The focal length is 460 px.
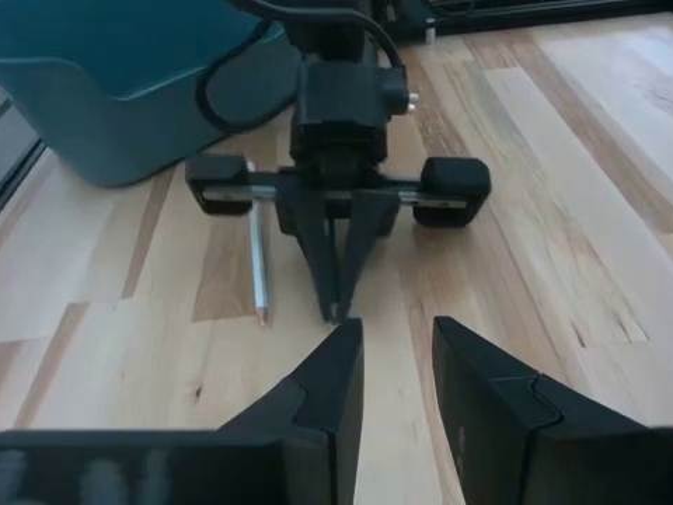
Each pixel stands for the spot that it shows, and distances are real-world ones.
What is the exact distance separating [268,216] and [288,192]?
8.0 centimetres

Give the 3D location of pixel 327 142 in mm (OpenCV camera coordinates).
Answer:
(-5, -63, 262)

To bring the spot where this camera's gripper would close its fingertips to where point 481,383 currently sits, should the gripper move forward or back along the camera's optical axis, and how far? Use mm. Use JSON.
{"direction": "back", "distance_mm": 36}

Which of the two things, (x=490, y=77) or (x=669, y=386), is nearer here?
(x=669, y=386)

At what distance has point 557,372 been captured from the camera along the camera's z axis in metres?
0.24

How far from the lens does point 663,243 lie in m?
0.29

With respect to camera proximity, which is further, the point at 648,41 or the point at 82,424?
the point at 648,41

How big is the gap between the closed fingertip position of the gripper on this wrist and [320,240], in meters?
0.17

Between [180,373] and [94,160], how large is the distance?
0.678 ft

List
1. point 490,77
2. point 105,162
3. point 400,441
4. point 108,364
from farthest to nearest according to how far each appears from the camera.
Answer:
point 490,77 → point 105,162 → point 108,364 → point 400,441

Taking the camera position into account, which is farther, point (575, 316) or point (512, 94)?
point (512, 94)

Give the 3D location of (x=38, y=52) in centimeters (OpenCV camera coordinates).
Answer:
(-28.0, -18.8, 43.7)

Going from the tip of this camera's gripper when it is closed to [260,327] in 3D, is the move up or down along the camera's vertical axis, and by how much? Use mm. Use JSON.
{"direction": "down", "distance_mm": 27}

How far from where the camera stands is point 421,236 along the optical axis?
1.057 ft

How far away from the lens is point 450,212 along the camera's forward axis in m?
0.32

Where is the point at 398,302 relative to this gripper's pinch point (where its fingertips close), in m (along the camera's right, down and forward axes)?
(0.024, 0.012, 0.174)

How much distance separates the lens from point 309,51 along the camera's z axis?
274 mm

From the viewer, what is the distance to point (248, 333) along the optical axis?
0.914 feet

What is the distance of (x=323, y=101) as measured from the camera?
0.24 m

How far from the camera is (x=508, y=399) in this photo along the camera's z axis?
0.213 ft

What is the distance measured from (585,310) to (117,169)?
0.36 metres

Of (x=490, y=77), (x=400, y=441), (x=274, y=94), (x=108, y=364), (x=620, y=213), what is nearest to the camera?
(x=400, y=441)

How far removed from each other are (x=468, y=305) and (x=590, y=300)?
73 mm

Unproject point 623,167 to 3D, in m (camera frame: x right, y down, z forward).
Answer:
(0.230, -0.068, 0.354)

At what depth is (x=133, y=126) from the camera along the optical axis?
36.1 centimetres

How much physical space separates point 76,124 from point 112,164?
42 mm

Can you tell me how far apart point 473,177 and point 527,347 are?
107mm
